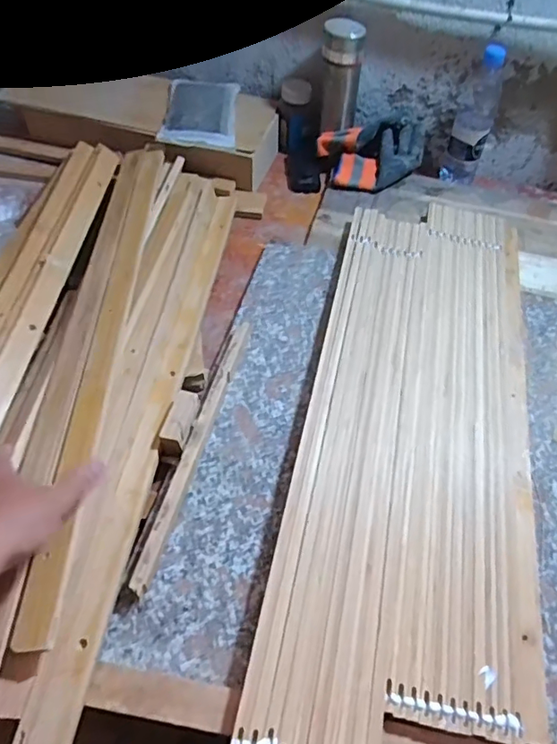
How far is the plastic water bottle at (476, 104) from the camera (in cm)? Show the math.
Edges: (496, 42), (456, 182)
Real size ≈ 24.6 cm
Size in the image = √((496 - 456)² + (182 - 42)²) = 146 px
Focal length ≈ 520 px
Depth = focal length · real size / size in the image = 520 · 24.6 / 146 = 87.6 cm
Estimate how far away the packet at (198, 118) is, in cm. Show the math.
Edges: (156, 136), (235, 137)
Real size ≈ 12.9 cm
Size in the image = √((235 - 156)² + (137 - 136)²) = 79 px
Depth = focal length · real size / size in the image = 520 · 12.9 / 79 = 84.9 cm
